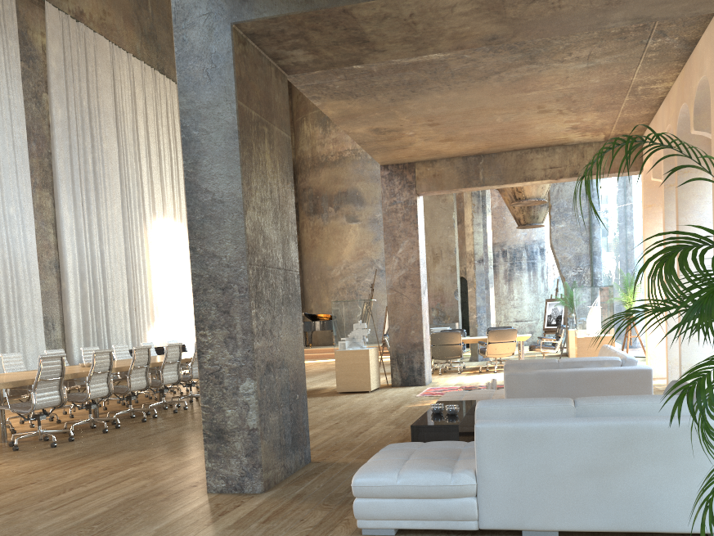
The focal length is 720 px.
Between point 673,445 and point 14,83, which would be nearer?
point 673,445

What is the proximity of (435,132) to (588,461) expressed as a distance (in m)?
7.81

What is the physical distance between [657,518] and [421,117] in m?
7.32

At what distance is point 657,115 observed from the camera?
33.9ft

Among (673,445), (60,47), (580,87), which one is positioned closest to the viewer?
(673,445)

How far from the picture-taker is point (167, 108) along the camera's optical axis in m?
22.1

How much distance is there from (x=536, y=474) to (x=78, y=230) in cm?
1562

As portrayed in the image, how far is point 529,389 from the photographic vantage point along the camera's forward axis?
269 inches

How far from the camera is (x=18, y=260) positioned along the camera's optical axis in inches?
592

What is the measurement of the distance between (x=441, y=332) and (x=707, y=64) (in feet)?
26.1

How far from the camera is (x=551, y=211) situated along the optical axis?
60.2ft

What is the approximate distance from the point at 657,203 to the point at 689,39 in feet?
14.6

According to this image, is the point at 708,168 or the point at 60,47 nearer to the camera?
the point at 708,168

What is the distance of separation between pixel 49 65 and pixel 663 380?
47.4 ft

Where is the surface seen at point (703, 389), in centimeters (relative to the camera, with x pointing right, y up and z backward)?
(119, -41, -242)

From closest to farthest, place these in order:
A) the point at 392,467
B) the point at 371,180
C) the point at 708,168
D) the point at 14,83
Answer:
the point at 708,168 < the point at 392,467 < the point at 14,83 < the point at 371,180

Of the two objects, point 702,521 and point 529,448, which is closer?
point 702,521

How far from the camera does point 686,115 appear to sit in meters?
8.88

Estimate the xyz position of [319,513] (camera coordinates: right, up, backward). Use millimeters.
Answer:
(-237, -1533, -4349)

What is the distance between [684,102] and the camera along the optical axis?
337 inches

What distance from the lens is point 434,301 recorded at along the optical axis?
766 inches

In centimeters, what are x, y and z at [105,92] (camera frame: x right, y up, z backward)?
(-634, 436, -1900)

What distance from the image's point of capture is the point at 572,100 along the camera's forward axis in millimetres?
9613
